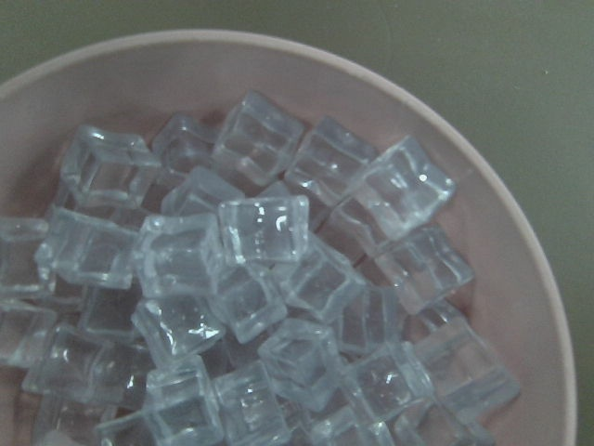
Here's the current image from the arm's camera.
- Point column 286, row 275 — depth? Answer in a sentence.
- The range from the camera to point column 286, row 275 is 173 mm.
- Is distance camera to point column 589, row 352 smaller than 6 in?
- no
